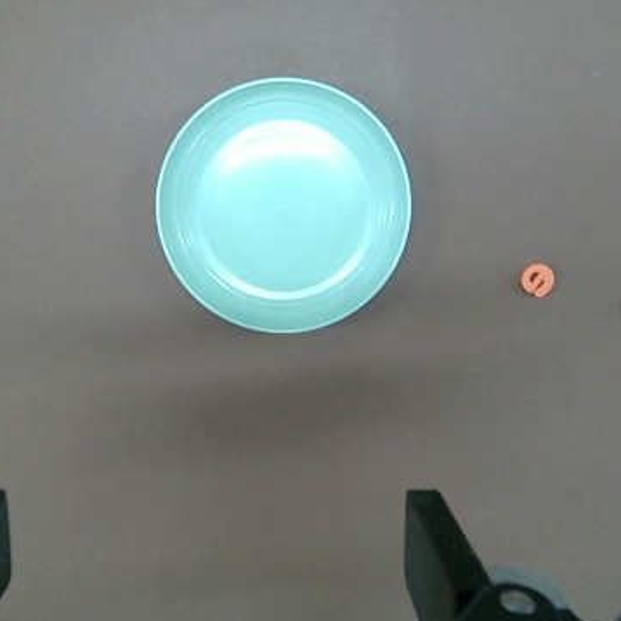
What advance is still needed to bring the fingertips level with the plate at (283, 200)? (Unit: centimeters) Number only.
38.3
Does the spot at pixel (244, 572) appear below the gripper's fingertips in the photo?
yes
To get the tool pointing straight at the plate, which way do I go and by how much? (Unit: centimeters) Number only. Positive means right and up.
[3.5, 6.9]
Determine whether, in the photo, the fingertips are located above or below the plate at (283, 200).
below
